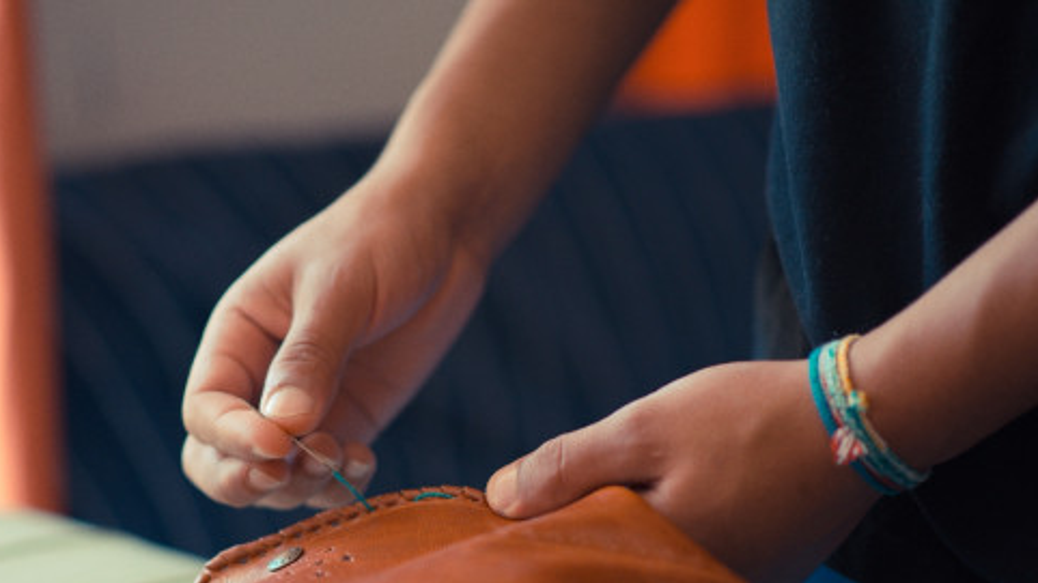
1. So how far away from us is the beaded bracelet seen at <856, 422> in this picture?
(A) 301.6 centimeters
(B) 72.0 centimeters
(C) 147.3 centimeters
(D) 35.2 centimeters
B
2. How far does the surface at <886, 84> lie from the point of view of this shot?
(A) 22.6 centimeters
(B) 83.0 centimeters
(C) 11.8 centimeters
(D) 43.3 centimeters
B
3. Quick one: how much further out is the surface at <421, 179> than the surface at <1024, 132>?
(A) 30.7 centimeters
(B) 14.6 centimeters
B
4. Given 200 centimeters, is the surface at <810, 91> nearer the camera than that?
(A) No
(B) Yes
B
